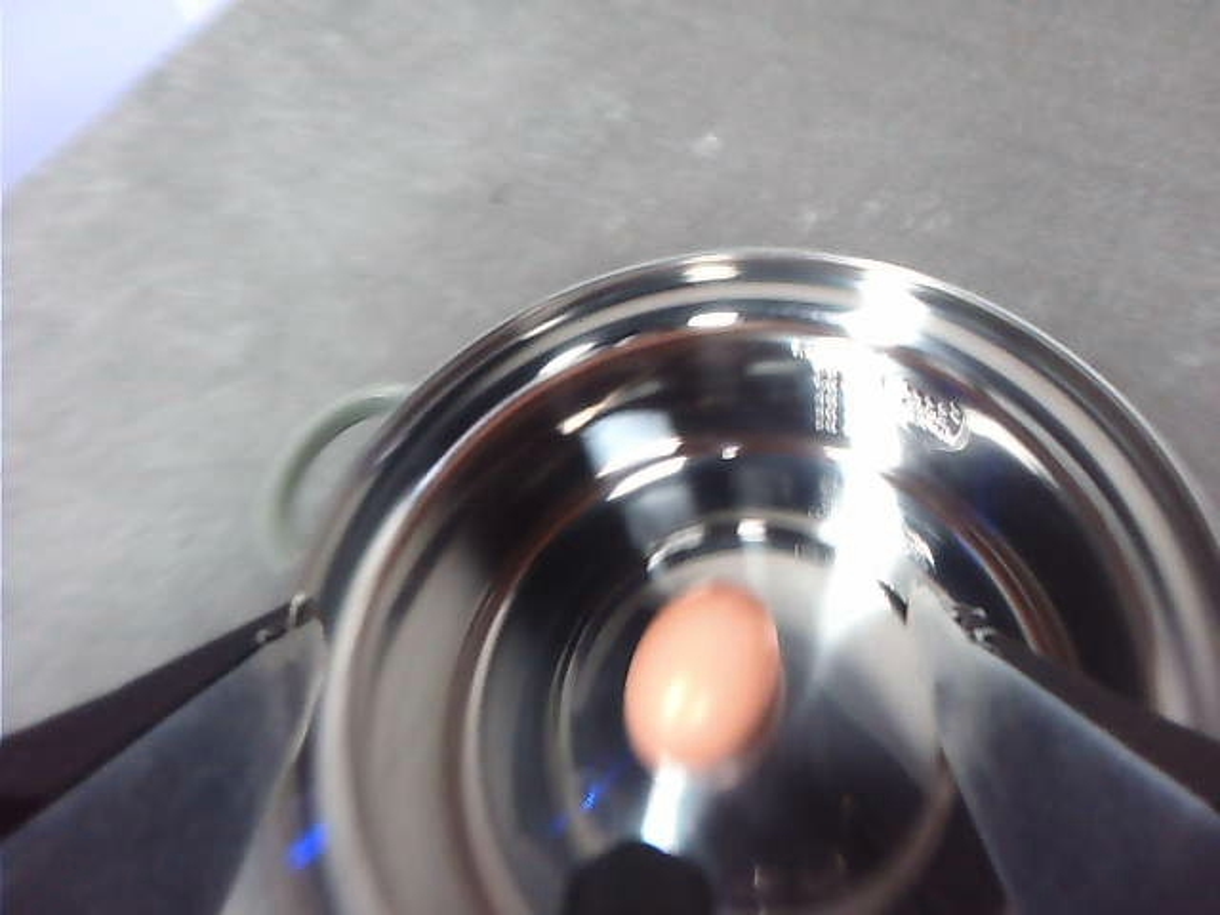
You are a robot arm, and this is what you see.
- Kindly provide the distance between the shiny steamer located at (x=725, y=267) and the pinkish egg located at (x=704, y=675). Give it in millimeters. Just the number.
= 118
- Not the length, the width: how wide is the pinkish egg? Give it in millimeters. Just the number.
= 46
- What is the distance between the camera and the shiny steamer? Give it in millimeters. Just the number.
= 246
